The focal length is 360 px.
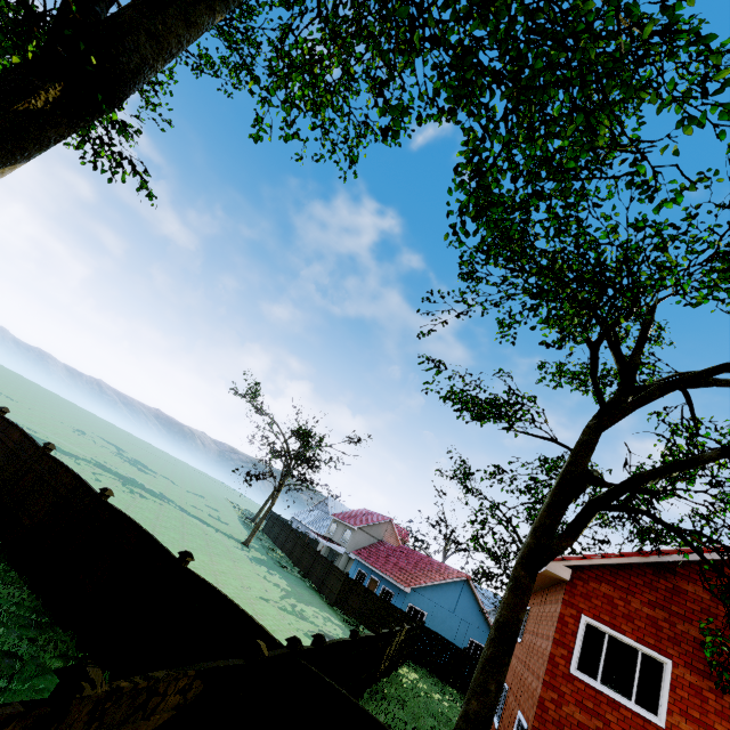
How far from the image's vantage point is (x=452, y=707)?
63.5 ft

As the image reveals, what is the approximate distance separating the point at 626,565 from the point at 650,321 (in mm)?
7279

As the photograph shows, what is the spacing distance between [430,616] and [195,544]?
1980cm

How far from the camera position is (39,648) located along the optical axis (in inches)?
270

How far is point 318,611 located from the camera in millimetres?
23531

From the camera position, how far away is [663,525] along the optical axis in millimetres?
7965

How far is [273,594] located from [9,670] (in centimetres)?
1722

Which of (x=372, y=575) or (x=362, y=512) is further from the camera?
(x=362, y=512)

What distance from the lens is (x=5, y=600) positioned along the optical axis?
7891 mm

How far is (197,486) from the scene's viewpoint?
62406mm

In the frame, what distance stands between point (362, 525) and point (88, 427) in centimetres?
4288

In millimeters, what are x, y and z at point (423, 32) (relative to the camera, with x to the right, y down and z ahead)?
(1645, -9309, 10219)

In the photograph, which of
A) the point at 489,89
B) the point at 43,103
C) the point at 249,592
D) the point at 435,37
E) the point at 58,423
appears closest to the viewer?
the point at 435,37

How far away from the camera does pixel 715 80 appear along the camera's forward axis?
19.8ft

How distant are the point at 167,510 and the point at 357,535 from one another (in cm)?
2630

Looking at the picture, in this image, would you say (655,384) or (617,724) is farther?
(655,384)

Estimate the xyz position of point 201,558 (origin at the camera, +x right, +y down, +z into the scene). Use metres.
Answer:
(-8.92, 10.54, 19.89)

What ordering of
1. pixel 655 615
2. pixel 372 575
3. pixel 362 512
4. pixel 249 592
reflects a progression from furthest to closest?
pixel 362 512, pixel 372 575, pixel 249 592, pixel 655 615

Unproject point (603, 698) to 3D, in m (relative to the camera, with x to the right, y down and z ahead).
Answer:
(5.88, 8.21, 8.98)

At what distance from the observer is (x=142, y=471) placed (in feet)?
136

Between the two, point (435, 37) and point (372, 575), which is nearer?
point (435, 37)

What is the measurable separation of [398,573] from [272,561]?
11.2 m

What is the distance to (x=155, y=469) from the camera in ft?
168
